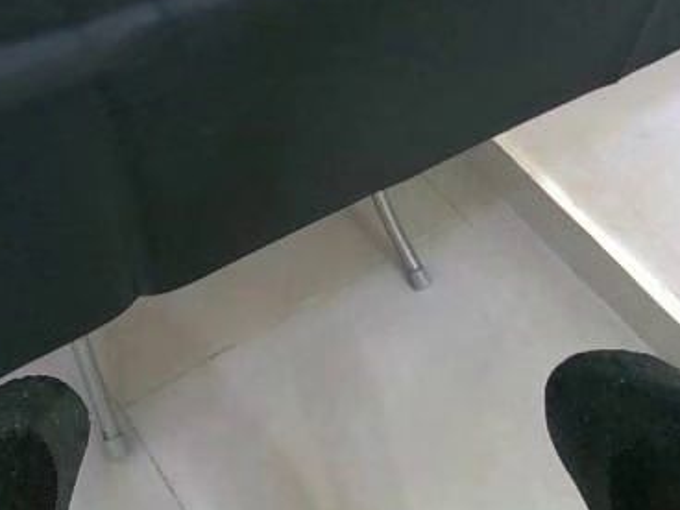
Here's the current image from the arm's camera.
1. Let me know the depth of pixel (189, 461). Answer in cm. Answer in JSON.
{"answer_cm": 85.0}
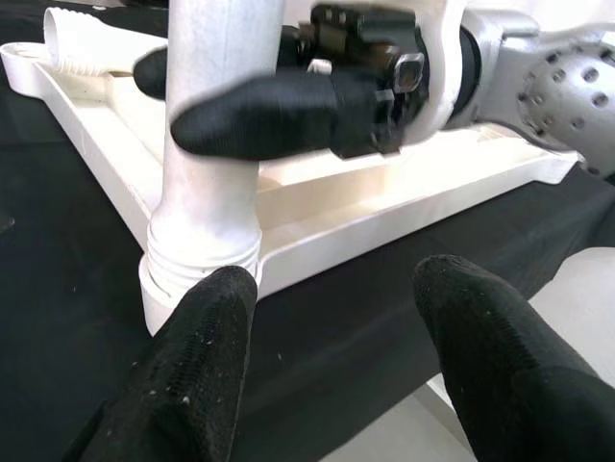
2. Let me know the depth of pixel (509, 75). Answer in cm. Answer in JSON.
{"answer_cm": 17.8}
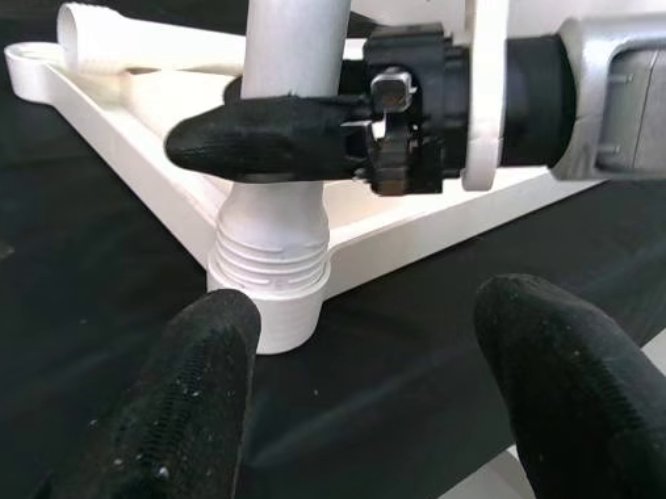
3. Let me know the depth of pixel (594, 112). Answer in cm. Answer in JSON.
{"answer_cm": 17.2}
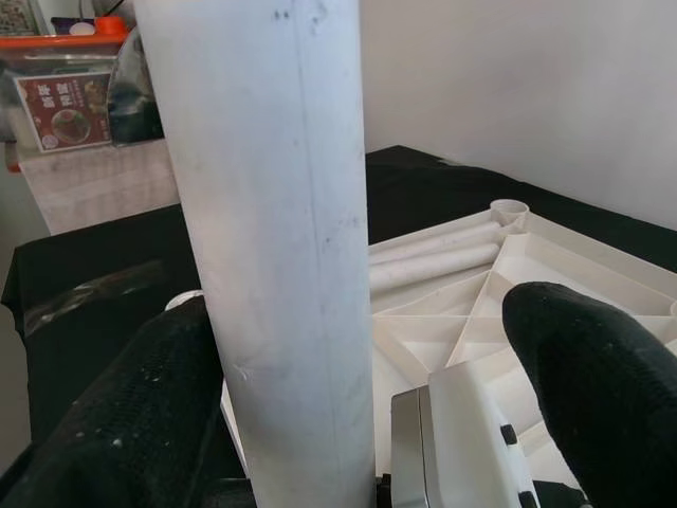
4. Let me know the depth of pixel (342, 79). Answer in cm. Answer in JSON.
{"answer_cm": 6.0}
